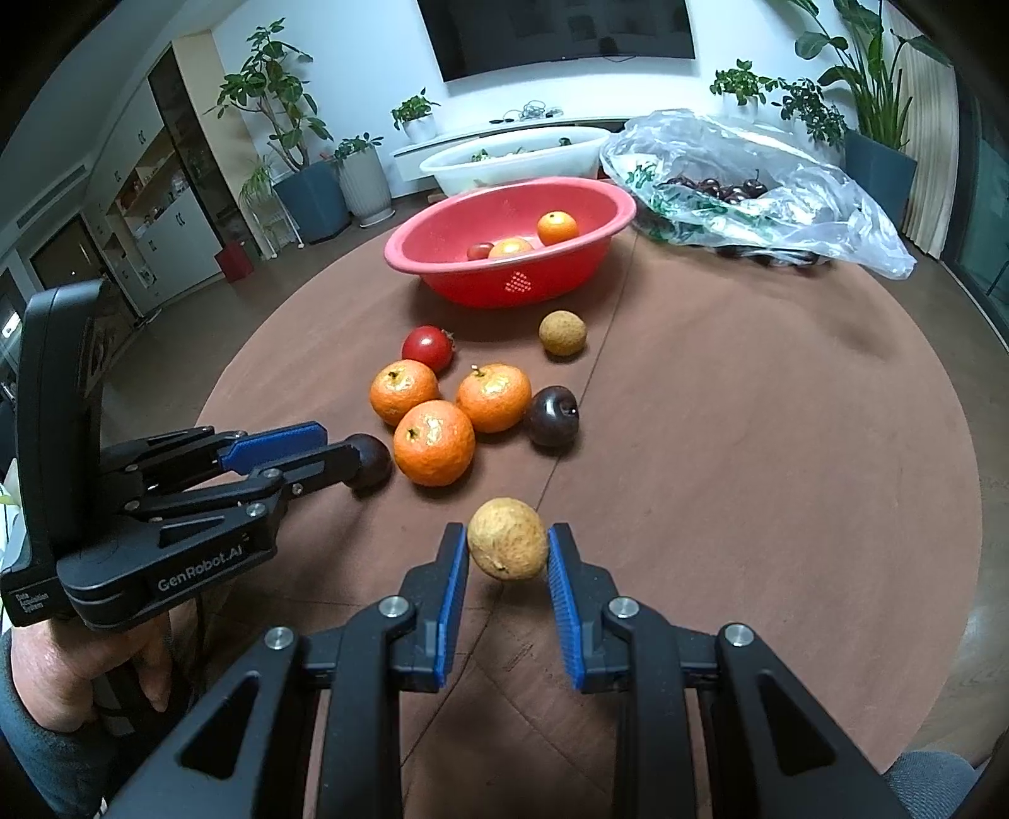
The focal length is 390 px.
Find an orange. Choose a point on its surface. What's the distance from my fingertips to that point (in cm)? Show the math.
Where the fingertips would meet: pixel (509, 543), depth ≈ 12.9 cm
Orange: pixel (432, 441), depth ≈ 16.7 cm
Forward = object depth - fingertip depth = 16.7 - 12.9 = 3.8 cm
Right of the fingertips ≈ -3.3 cm
Down from the fingertips ≈ -3.5 cm
Total distance = √(forward² + right² + down²) = √(3.8² + (-3.3)² + (-3.5)²) = 6.1 cm
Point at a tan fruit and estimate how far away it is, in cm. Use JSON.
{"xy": [506, 533], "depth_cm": 11.3}
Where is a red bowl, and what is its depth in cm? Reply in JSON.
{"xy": [429, 246], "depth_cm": 30.8}
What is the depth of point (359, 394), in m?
0.251
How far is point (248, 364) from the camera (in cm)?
33.2
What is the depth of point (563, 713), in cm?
11.4
